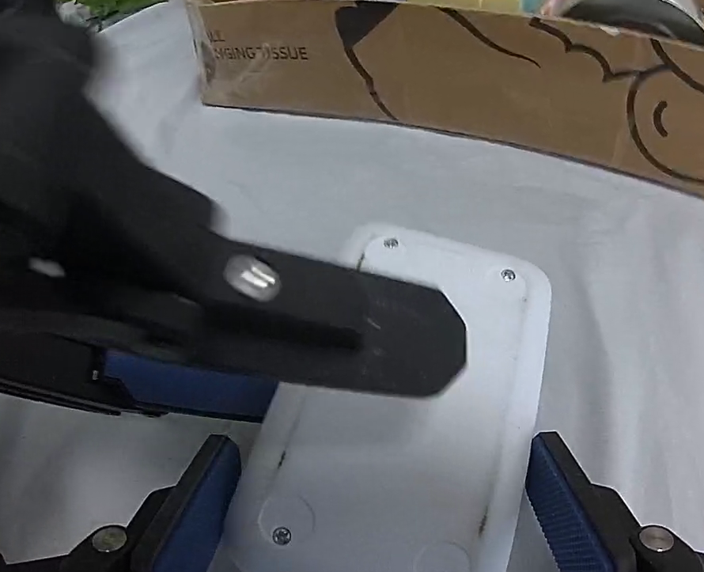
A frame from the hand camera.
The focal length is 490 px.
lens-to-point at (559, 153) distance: 22.2 centimetres
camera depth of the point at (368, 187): 23.2 centimetres
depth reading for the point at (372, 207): 22.3 centimetres
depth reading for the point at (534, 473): 11.2 centimetres
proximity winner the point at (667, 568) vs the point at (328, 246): the point at (667, 568)
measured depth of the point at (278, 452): 11.6 centimetres
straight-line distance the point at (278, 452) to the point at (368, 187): 14.9 centimetres
